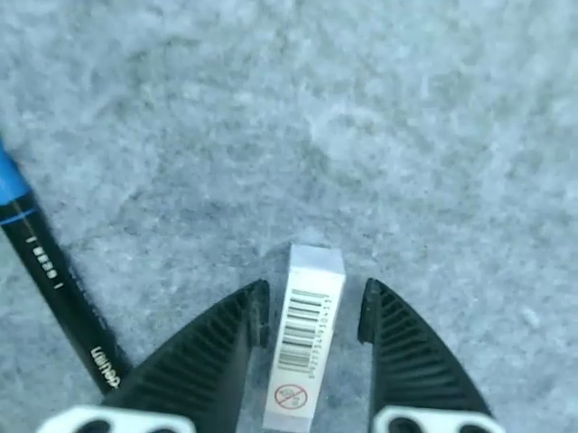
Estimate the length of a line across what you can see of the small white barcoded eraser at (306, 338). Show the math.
Physical span ≈ 1.5 cm
Edges: (277, 334), (331, 343)
Span in the image = √((331 − 277)² + (343 − 334)²) = 55 px
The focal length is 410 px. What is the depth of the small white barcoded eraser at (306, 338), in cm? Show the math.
Distance from the camera = focal length × physical span / span in the image = 410 × 1.5 / 55 = 11.2 cm
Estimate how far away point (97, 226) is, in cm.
12.0
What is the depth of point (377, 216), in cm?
11.6
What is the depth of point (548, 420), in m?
0.143
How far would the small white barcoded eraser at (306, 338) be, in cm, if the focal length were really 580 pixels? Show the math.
Distance from the camera = focal length × physical span / span in the image = 580 × 1.5 / 55 = 15.8 cm
